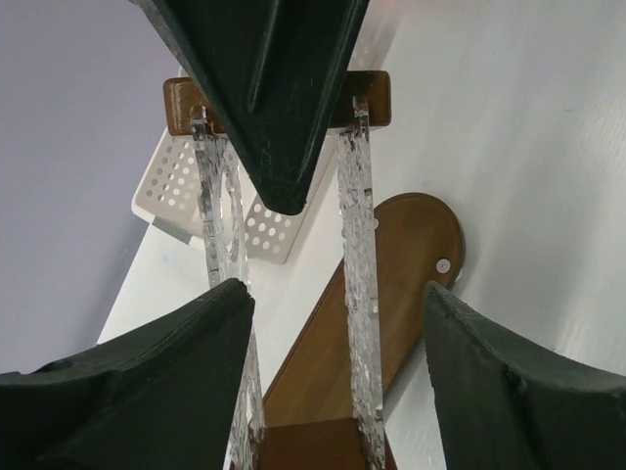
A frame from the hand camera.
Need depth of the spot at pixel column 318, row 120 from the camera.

Its depth is about 13.2 cm.

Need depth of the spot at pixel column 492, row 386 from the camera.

Its depth is about 7.3 cm.

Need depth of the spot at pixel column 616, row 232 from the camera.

Its depth is about 28.2 cm.

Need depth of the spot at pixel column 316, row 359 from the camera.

Its depth is about 37.1 cm.

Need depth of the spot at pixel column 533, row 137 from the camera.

Its depth is about 33.9 cm.

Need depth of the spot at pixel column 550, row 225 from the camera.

Its depth is about 31.1 cm.

